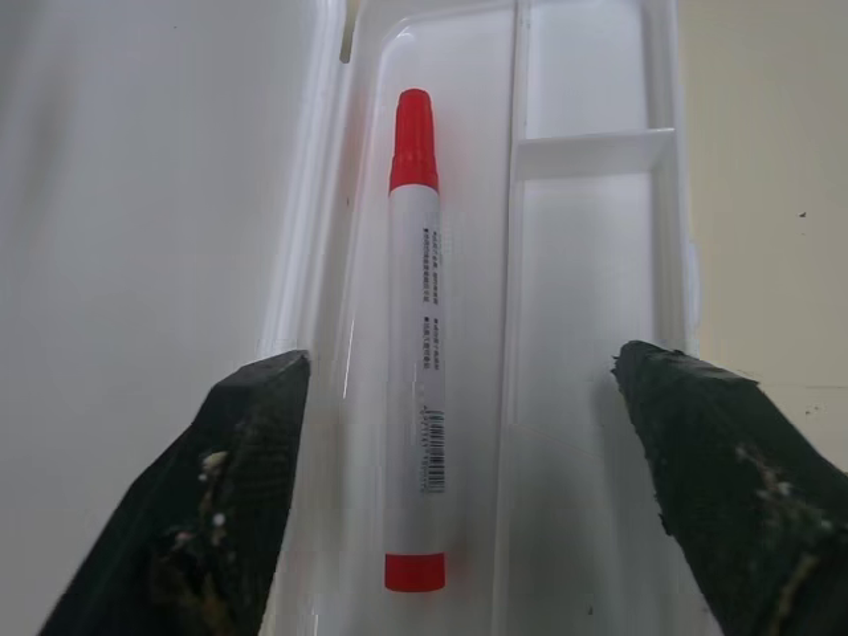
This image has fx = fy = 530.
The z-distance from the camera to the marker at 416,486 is 12 centimetres.
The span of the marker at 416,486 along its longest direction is 13 centimetres.
